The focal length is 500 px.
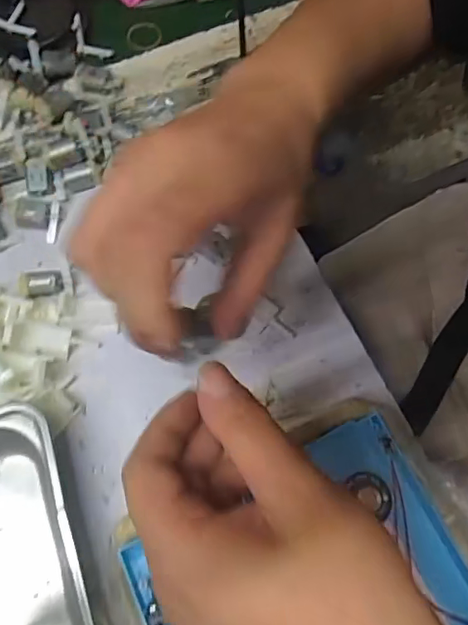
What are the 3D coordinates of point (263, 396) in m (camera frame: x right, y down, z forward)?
(0.019, 0.055, 0.338)

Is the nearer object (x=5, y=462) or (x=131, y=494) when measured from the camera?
(x=131, y=494)

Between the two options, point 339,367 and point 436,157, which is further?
point 436,157

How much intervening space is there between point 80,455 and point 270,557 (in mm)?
195

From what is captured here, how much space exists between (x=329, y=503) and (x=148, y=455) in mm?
70

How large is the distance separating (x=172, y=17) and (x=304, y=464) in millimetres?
436

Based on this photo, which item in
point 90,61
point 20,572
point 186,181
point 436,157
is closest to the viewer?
point 186,181

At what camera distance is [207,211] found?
16.3 centimetres

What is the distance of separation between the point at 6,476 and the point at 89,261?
193mm

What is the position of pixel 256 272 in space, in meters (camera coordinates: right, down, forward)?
(0.009, -0.017, 0.212)

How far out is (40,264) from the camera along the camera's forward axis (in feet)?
1.21

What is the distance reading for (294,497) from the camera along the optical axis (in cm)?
16.5

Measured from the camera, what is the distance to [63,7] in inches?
16.90

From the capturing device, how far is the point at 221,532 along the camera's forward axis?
0.540 feet

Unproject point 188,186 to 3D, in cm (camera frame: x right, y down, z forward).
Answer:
(-1.5, -4.2, 16.5)

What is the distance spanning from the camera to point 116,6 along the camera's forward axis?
1.441ft

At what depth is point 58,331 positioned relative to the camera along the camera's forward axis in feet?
1.10

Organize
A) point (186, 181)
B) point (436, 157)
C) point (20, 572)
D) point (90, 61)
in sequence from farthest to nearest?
point (436, 157) → point (90, 61) → point (20, 572) → point (186, 181)

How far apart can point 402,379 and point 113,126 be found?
0.30 metres

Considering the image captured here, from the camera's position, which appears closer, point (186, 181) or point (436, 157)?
point (186, 181)

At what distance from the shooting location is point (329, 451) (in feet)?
0.95

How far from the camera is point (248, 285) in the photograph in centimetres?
21.3

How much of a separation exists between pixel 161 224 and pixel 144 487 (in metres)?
0.09
